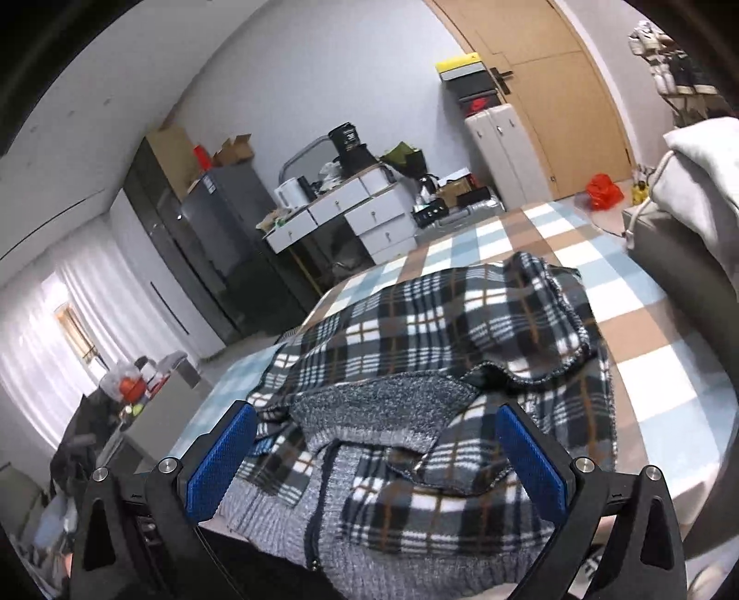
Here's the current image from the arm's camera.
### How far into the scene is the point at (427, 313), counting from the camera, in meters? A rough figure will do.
0.33m

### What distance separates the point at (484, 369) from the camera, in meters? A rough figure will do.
0.22m

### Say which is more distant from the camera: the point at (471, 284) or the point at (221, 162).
the point at (221, 162)

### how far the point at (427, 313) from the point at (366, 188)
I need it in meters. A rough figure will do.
1.32m

